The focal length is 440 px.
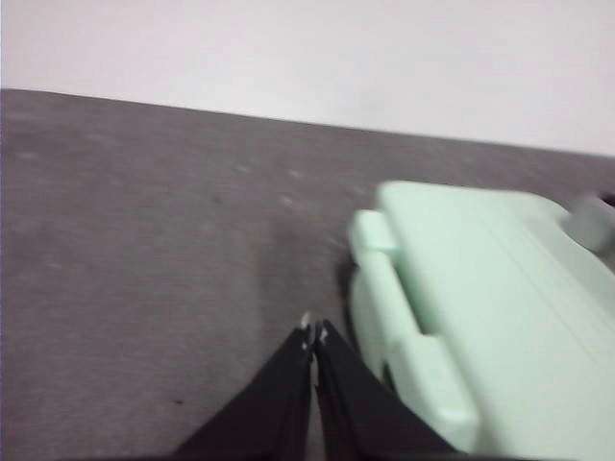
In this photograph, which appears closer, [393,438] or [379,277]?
[393,438]

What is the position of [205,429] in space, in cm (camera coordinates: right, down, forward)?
(-1.8, 3.3, 7.3)

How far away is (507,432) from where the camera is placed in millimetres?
179

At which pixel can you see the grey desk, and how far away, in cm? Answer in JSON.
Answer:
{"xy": [144, 249], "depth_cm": 37.5}

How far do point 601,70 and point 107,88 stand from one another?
790 millimetres

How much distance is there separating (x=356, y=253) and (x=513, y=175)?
0.448 metres

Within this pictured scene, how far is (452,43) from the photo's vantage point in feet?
2.210

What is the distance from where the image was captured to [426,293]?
253mm

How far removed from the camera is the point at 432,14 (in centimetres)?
64.7

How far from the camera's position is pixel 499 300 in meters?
0.248

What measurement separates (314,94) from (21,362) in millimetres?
550

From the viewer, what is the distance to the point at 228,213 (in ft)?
1.460

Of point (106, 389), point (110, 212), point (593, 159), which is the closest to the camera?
point (106, 389)

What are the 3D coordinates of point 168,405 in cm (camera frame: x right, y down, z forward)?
(-8.6, 10.3, 25.9)

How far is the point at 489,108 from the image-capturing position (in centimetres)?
74.1

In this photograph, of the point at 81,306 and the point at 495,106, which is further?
the point at 495,106

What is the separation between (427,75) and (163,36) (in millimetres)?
401

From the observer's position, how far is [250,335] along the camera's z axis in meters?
0.314
